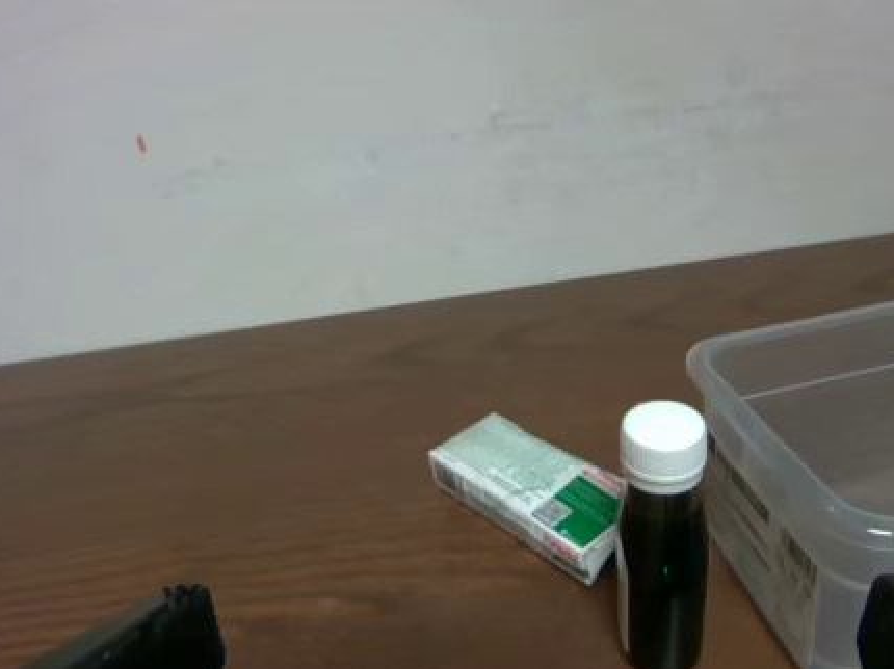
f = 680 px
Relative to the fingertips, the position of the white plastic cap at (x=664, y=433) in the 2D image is higher.
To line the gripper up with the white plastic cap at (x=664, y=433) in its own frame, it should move 1.9 in right and 1.8 in down.
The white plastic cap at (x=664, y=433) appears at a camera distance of 9.0 in.
